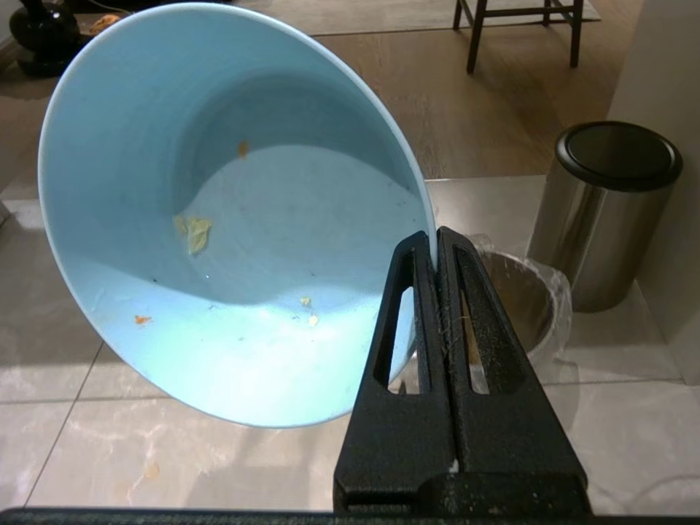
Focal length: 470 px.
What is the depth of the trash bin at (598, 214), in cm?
81.0
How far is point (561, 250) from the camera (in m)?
0.873
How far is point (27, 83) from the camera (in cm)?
181.3
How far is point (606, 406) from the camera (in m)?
0.818
